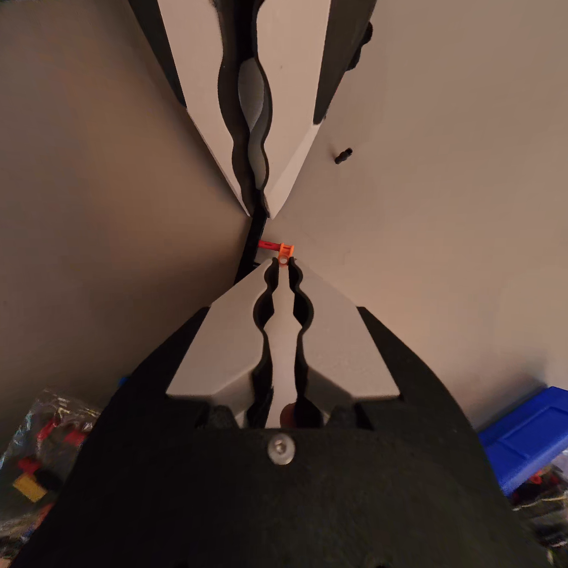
Which of the point at <368, 448> and the point at <464, 61> is at the greater distance from the camera?
Of the point at <368, 448> and the point at <464, 61>, the one sitting further away is the point at <464, 61>.
Range to the point at <564, 506>?
The point at <564, 506> appears at a camera distance of 19.6 centimetres.
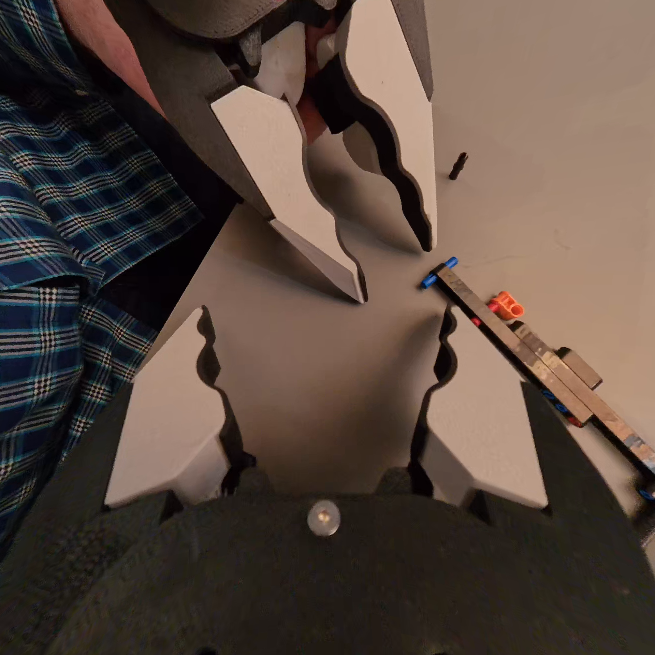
Which of the point at <431, 424> and the point at <513, 294> is at the greater distance from the camera?
Of the point at <431, 424> and the point at <513, 294>, the one sitting further away is the point at <513, 294>.
Range to the point at <171, 286>?
The point at <171, 286> appears at a camera distance of 21.2 centimetres.
